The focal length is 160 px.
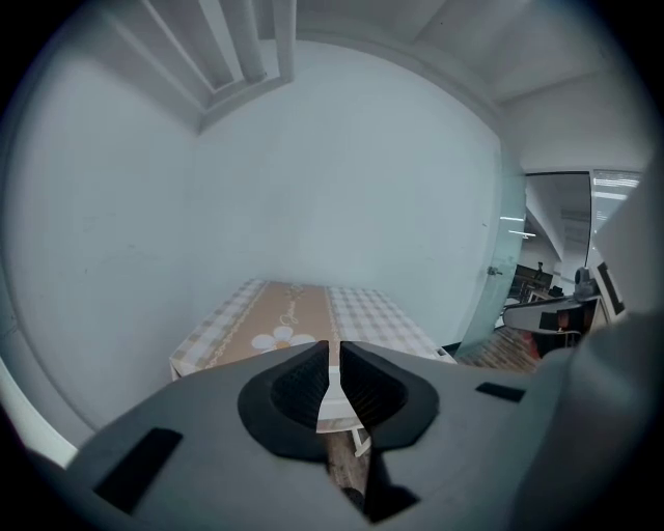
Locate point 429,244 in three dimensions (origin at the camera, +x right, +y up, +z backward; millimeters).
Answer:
(683, 158, -1030)

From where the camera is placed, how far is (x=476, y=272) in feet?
4.029

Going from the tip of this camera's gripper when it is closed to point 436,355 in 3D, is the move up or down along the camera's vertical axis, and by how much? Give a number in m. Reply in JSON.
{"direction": "down", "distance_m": 0.232}

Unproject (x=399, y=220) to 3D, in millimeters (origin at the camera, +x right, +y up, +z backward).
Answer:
(420, 293, -942)

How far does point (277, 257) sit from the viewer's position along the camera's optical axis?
0.860 metres

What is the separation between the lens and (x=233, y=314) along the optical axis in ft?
1.545

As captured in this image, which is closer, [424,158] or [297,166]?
[297,166]

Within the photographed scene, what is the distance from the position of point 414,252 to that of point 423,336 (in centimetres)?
66.0

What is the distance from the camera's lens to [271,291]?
69.5 centimetres

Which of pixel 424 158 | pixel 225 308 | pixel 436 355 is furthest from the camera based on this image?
pixel 424 158

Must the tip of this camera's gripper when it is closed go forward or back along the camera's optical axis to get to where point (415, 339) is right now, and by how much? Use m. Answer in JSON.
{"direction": "forward", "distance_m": 0.382}

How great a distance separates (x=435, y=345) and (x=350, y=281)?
600mm

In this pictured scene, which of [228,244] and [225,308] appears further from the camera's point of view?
[228,244]

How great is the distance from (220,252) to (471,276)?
201.9 cm

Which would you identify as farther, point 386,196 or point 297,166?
point 386,196

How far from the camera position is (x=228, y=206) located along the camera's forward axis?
2.453 feet

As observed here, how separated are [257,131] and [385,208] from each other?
34.67 inches

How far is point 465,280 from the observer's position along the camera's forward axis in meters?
1.211

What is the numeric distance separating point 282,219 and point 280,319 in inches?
21.64

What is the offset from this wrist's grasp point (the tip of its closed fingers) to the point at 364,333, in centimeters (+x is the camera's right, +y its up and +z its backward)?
(9.5, -17.5, -39.4)

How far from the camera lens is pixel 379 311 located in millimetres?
669

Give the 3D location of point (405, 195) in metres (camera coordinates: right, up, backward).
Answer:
(0.453, 0.453, -0.908)

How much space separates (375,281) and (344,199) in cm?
54.5

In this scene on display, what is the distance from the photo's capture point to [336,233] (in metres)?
0.890

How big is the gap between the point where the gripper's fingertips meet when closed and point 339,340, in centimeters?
38.3

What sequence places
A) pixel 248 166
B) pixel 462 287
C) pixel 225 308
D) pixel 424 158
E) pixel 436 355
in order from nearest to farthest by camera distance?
pixel 436 355 < pixel 225 308 < pixel 248 166 < pixel 424 158 < pixel 462 287

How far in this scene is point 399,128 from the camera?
2.581ft
